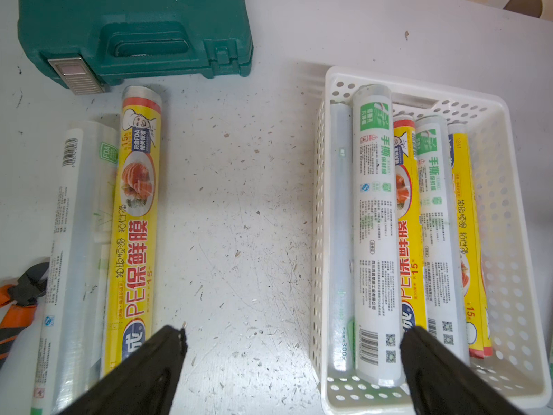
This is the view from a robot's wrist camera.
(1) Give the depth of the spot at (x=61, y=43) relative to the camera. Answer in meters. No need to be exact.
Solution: ~0.26 m.
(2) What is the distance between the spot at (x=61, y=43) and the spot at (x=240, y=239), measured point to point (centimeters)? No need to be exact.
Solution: ~27 cm.
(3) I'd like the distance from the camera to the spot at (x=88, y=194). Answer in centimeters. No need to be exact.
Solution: ~25 cm.
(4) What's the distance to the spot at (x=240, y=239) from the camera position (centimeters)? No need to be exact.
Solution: ~30 cm.
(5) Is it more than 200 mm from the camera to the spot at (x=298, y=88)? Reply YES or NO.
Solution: YES.
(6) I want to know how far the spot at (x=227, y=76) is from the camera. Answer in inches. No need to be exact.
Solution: ~13 in.
